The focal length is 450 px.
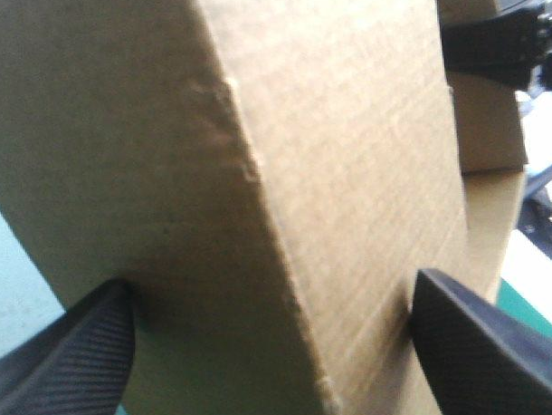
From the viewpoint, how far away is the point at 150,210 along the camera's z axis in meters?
0.10

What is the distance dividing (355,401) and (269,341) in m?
0.03

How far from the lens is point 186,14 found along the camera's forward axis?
2.77 inches

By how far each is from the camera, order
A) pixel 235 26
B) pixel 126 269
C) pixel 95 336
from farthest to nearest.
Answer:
pixel 126 269
pixel 95 336
pixel 235 26

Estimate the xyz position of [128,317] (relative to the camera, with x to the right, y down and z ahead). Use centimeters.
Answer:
(-3.7, 2.8, 11.4)

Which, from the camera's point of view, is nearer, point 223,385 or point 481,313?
point 481,313

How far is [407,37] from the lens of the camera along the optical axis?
0.15m

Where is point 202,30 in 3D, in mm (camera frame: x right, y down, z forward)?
(-12, -28, 71)

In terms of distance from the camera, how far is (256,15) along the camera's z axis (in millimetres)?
81

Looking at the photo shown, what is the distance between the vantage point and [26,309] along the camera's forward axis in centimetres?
40.5

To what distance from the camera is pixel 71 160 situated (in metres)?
0.11

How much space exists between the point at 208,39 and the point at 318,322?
5.7 cm

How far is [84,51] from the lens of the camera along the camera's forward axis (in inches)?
3.49

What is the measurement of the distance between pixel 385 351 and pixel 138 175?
0.07 meters

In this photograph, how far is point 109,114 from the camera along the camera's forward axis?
0.303 feet

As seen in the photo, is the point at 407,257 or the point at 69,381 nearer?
the point at 69,381

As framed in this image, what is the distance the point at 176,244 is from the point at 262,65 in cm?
4.3

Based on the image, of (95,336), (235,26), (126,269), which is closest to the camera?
(235,26)

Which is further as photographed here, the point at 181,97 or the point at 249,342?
the point at 249,342

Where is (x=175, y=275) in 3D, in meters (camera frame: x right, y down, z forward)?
(-0.024, 0.016, 0.105)

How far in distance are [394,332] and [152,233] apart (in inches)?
2.69

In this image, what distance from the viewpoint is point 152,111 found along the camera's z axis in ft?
0.28

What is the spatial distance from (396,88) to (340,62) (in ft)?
0.12
